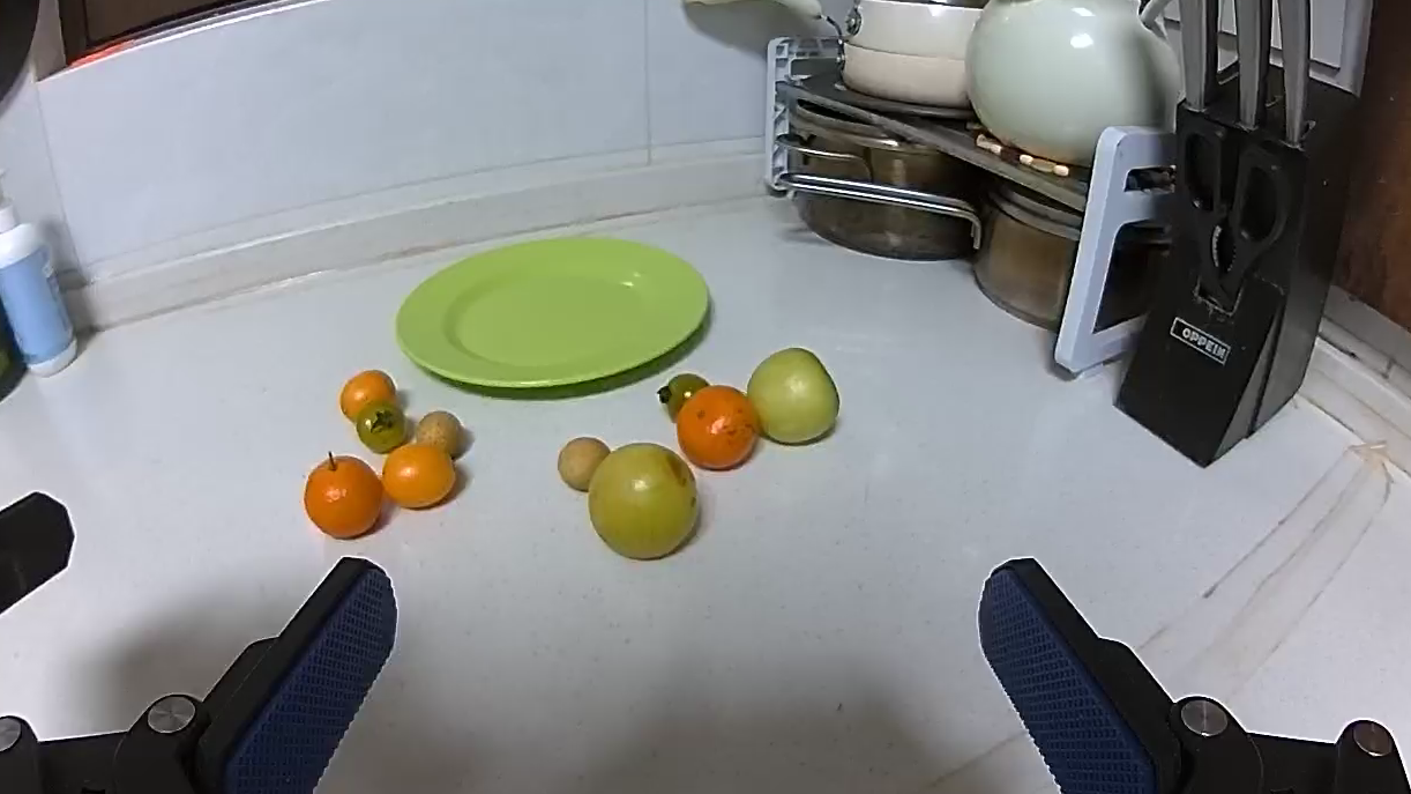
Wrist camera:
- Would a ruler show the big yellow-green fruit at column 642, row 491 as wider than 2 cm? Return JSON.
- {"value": true}
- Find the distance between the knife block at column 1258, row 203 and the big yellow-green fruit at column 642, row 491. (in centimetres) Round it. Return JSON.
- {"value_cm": 33}
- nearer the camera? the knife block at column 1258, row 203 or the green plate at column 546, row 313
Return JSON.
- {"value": "knife block"}
